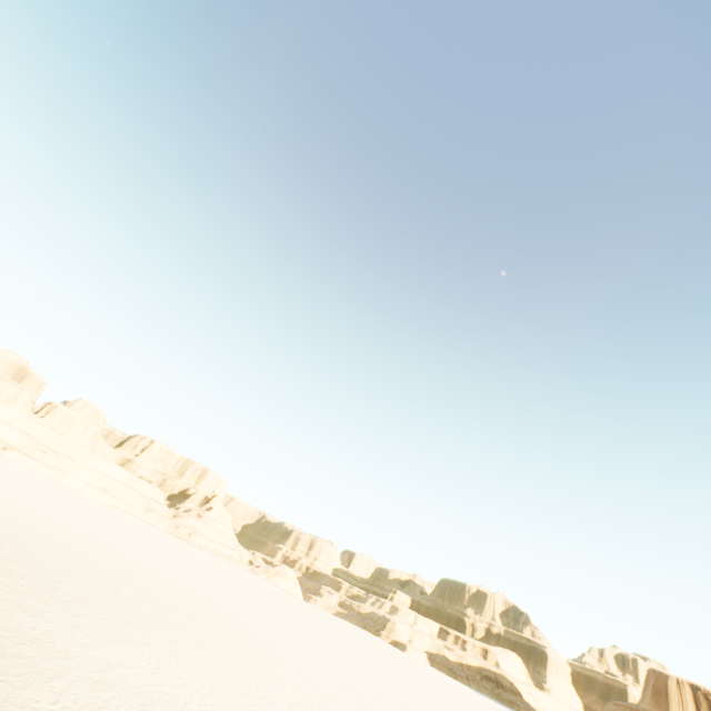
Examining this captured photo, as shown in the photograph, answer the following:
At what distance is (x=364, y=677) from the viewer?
90.7ft

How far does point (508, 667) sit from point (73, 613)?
318 feet

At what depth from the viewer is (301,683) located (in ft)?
56.7

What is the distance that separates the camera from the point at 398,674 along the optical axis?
3919 centimetres

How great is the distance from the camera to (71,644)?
391 inches

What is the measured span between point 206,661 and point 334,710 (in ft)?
21.3

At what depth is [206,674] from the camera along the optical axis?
1254 centimetres

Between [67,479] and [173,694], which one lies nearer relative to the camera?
[173,694]

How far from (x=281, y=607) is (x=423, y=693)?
22.7m

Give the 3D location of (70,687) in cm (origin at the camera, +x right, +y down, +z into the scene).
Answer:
(-642, 747, 801)

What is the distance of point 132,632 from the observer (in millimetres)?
13055

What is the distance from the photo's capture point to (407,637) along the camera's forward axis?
75.4 metres

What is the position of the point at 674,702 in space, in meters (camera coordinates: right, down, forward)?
(49.75, 54.08, 55.38)

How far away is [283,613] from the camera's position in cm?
4284

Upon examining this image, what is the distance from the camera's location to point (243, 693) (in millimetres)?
12539

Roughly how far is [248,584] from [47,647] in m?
58.8

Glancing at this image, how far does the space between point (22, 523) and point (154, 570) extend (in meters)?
10.5

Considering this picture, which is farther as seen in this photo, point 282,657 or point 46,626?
point 282,657

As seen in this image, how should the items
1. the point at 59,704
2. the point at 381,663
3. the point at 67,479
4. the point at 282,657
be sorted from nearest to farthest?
1. the point at 59,704
2. the point at 282,657
3. the point at 381,663
4. the point at 67,479

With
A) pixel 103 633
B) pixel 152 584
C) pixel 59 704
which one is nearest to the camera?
pixel 59 704

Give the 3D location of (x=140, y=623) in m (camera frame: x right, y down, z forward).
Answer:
(-8.71, 10.87, 14.41)

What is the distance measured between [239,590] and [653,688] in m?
68.5
